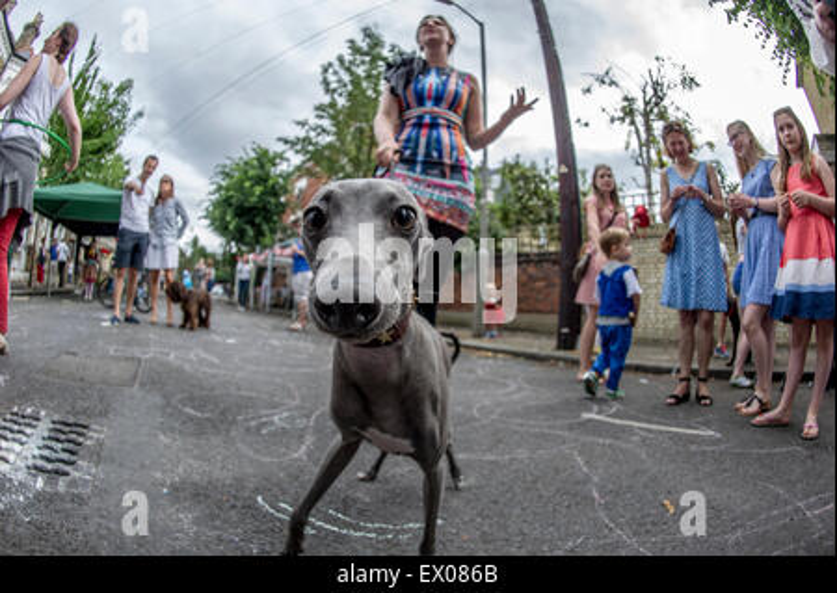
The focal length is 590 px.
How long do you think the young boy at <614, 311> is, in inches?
31.2 in.
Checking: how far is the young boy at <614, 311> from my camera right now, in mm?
2792 mm.
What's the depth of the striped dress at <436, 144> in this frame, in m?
3.338 m.
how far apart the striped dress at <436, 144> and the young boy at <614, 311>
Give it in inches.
53.4 in.
